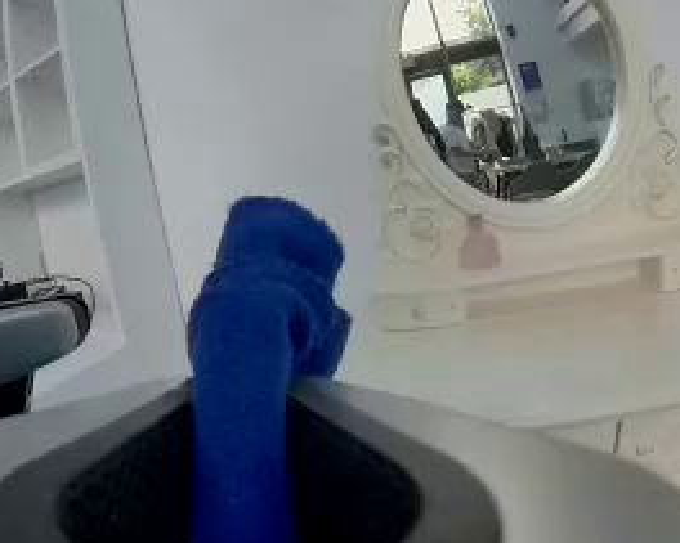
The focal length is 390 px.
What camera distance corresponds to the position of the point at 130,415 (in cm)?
7.8

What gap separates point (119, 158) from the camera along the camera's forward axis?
91.0 cm

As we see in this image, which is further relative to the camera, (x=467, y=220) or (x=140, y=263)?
(x=140, y=263)

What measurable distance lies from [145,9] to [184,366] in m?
1.115

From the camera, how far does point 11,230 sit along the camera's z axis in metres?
1.131

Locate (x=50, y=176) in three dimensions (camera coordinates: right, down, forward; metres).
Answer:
(-0.863, -0.258, 0.932)

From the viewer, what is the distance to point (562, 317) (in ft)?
2.351

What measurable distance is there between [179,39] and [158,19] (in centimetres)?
10.8

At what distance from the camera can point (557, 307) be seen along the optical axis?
29.90 inches

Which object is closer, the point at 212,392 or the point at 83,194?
the point at 212,392

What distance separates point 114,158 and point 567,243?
1110 mm

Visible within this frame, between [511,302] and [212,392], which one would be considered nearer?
[212,392]

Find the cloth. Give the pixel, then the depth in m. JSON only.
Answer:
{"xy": [258, 297], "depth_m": 0.093}

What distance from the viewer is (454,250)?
85.1 cm

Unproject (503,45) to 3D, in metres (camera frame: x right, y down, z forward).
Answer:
(0.369, -0.457, 0.733)

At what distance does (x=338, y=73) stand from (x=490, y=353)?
2.169ft

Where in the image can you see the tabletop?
[632, 353]

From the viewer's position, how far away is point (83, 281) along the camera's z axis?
4.040 feet

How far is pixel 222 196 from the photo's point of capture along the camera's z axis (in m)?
1.005
